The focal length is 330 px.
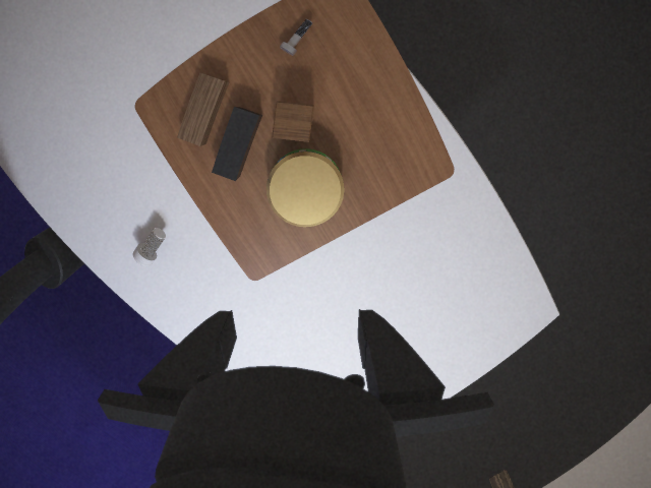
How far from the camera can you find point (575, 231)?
1.31 m

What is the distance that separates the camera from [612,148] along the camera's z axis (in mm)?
1149

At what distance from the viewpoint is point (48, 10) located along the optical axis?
0.867 feet

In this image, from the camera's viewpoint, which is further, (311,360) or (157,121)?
(311,360)

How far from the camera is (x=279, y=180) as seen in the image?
0.35 meters

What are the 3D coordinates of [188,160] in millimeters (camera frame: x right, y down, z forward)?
(-164, -100, 368)

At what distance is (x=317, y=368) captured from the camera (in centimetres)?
50.1

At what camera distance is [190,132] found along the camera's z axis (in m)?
0.34

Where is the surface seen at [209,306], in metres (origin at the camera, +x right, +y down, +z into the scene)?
(-0.165, 0.089, 0.449)

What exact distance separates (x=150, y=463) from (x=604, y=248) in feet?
6.79

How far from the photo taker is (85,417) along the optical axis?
0.40 metres

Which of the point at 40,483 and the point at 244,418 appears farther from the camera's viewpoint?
the point at 40,483

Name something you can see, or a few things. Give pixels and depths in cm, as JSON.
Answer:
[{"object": "can", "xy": [305, 188], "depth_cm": 35.3}, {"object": "bolt", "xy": [296, 38], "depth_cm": 30.7}, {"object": "block", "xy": [236, 142], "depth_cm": 33.9}, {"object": "cube", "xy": [292, 121], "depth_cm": 32.1}]

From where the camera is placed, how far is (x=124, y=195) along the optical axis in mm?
380

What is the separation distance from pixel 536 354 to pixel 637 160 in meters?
1.24

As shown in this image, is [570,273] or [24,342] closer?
[24,342]

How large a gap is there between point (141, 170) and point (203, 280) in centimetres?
16.8

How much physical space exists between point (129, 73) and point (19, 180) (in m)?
0.26
